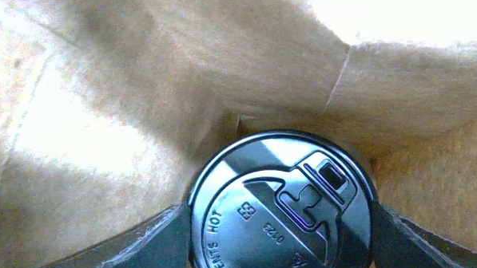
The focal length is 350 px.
Q: Tell me the gap between the fingertips and the black lid @ 284,194. A rough figure will do.
A: around 1 centimetre
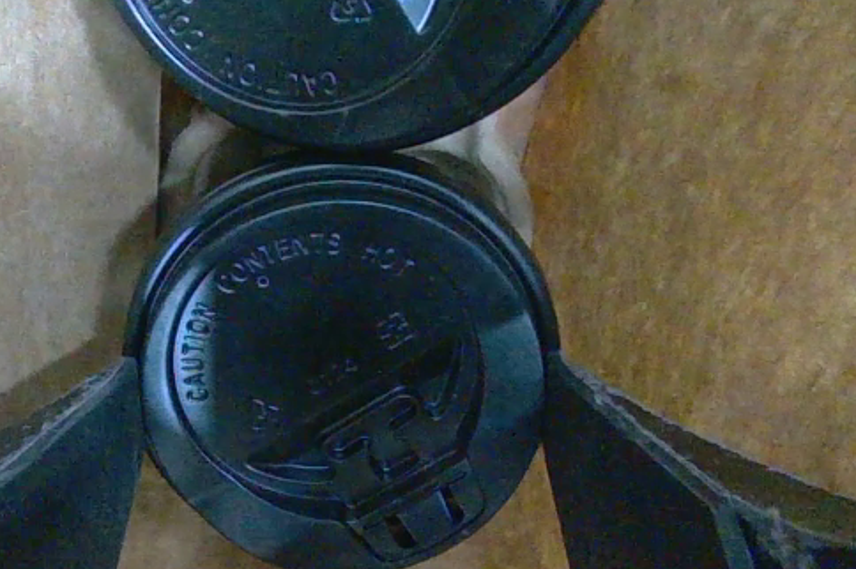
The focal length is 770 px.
Q: Tell me the gap between the fingertips and the lid @ 345,327. A rough figure will do.
A: around 2 centimetres
